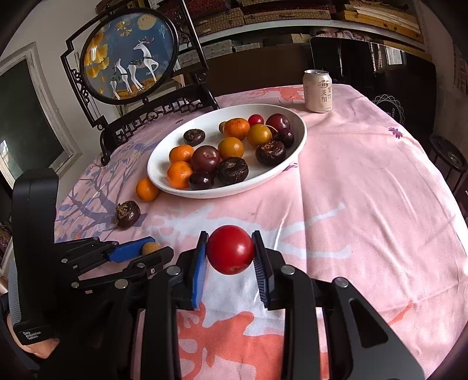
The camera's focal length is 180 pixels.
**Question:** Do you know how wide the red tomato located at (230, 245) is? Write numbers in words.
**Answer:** Three centimetres

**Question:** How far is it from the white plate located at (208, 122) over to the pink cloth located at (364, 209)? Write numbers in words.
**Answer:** Thirty-two centimetres

